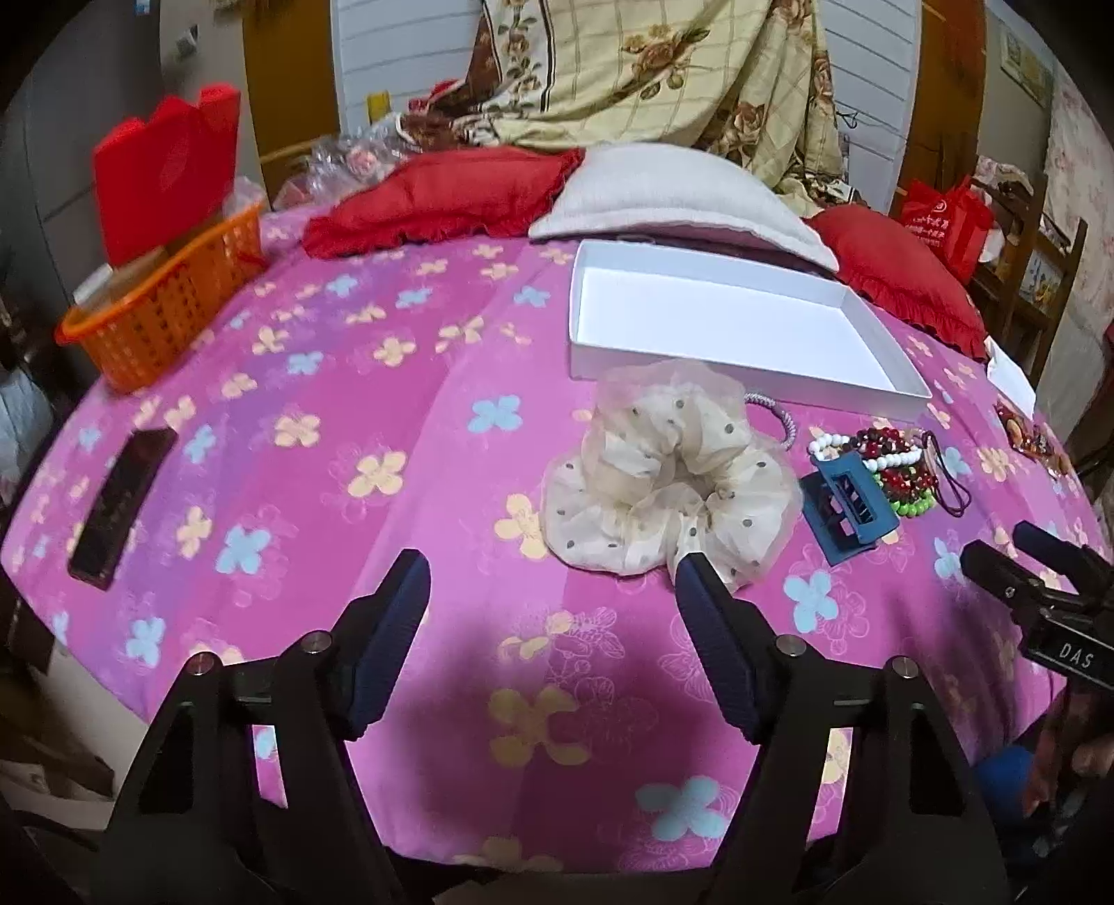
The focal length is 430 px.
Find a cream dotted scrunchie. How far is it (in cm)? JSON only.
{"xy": [670, 475], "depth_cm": 19.9}
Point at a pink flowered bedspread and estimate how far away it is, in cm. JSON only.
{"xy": [365, 410], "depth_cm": 29.2}
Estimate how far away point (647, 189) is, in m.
0.462
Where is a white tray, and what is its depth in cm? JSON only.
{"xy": [791, 334], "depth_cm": 36.8}
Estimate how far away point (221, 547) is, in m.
0.211
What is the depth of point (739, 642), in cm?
7.5
